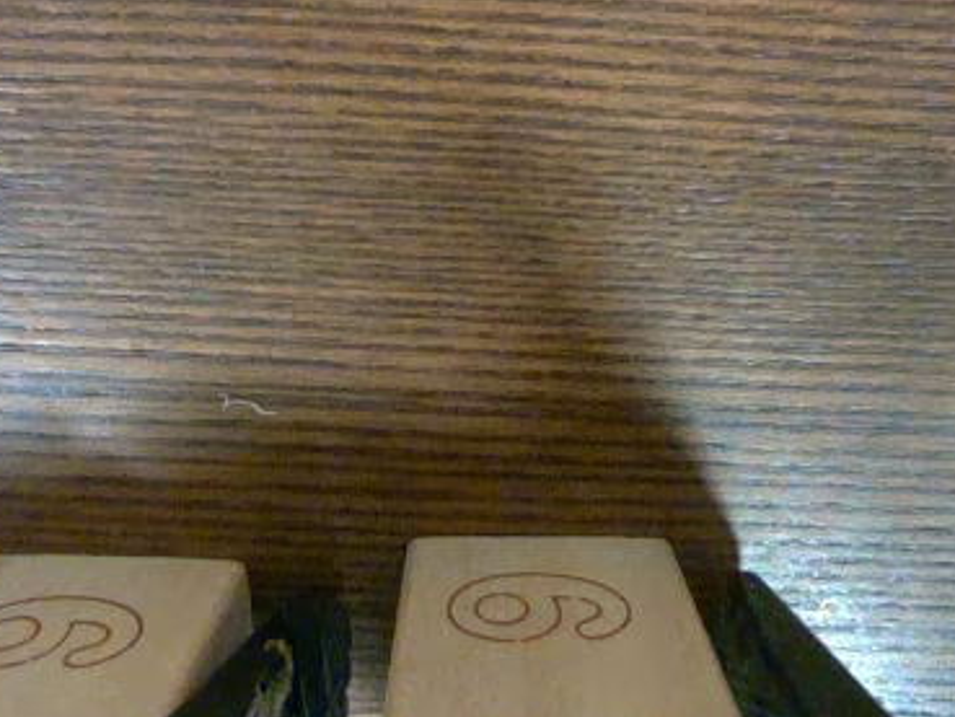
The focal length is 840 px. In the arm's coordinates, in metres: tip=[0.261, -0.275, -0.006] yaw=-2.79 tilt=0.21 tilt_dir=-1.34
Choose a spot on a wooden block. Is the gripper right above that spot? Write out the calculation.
Wooden block: at (60, 650)
Going straight down, the gripper lands at: (491, 619)
Offset right in the image: about -0.041 m
Offset up in the image: about 0.008 m (as if seen from straight overhead; perspective puts the point's pixel below the landing spot)
Image right, in the arm's axes = (cos(yaw), sin(yaw)) = (cos(-2.79), sin(-2.79)) = (-0.939, -0.344)
Image up, in the arm's axes = (-sin(yaw), cos(yaw)) = (0.344, -0.939)
Move = offset right * image right + offset up * image up = -0.041 * (-0.939, -0.344) + 0.008 * (0.344, -0.939) = (0.041, 0.007) m
Goal = tip + move = (0.261, -0.275) + (0.041, 0.007) = (0.302, -0.268) m
Distance to move = sqrt(0.041^2 + 0.007^2) = 0.042 m
Lined up (within 0.02 m)? 0.042 >= 0.02, so no
